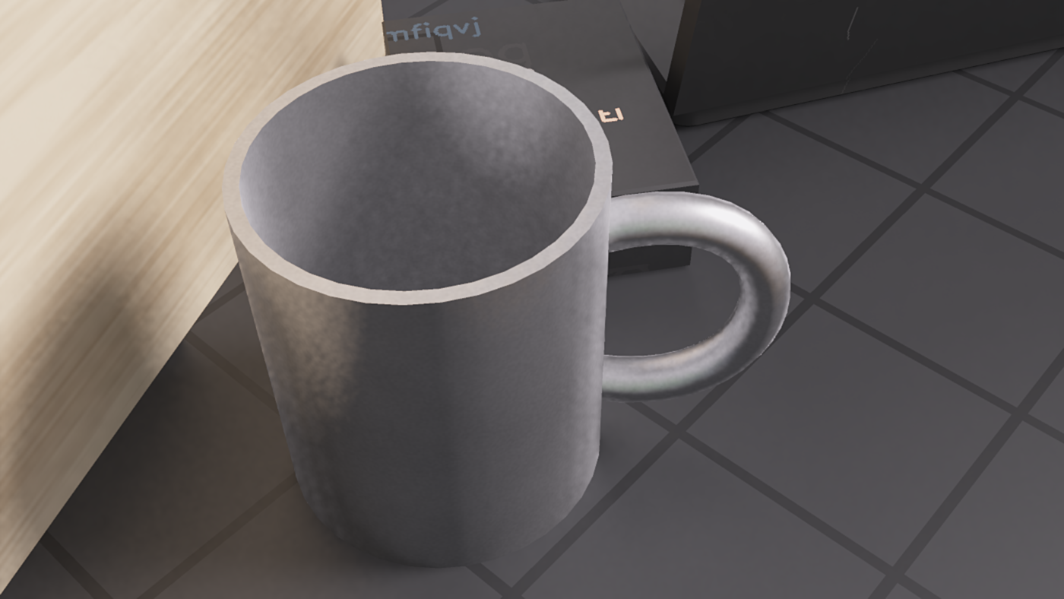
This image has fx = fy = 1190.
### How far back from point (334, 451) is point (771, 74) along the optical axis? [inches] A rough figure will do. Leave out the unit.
4

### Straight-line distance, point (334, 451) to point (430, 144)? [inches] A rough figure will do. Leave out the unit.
3

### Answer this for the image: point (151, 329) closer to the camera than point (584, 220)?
No.

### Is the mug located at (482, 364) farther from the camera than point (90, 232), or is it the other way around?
point (90, 232)

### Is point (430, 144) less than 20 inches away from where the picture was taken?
Yes.

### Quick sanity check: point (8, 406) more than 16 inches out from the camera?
No.

